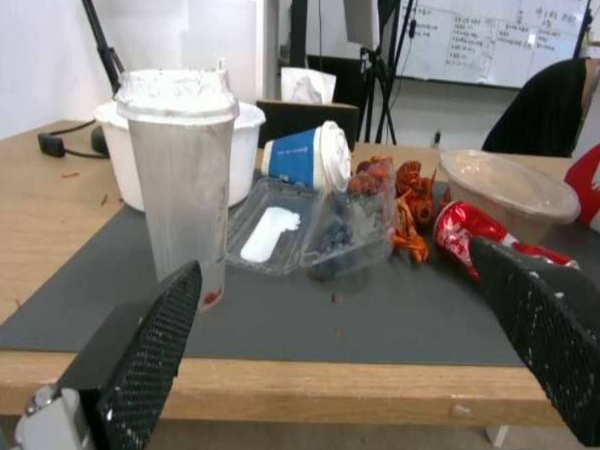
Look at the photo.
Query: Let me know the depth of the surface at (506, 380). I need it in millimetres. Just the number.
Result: 243
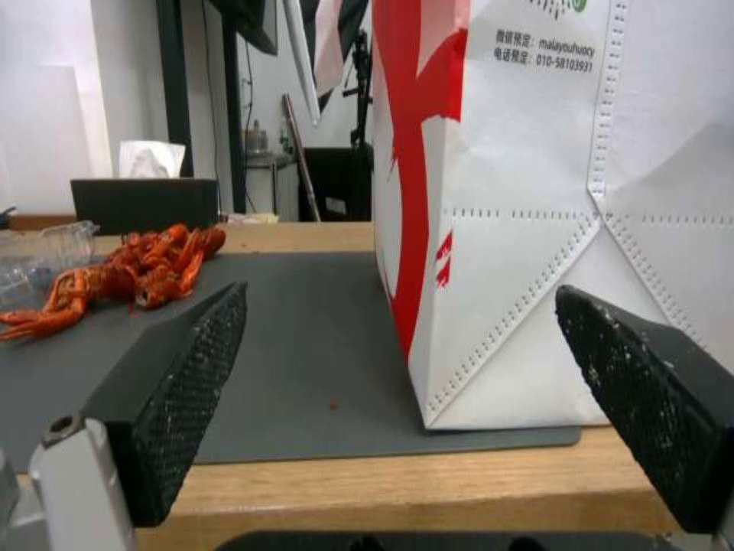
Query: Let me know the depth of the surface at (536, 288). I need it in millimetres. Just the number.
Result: 200
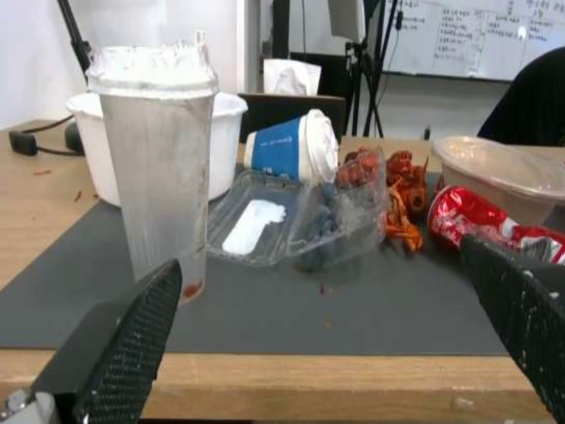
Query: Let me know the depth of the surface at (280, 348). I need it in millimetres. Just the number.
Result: 243
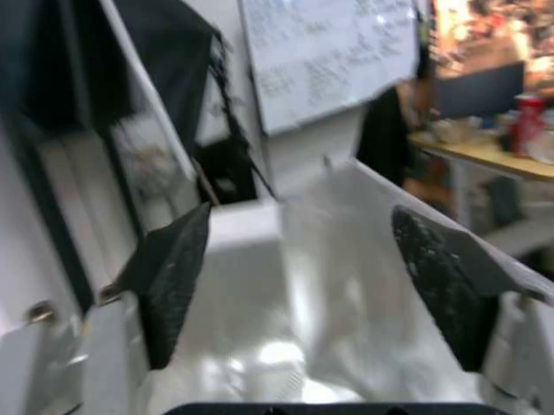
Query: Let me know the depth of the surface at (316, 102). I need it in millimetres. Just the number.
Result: 2474
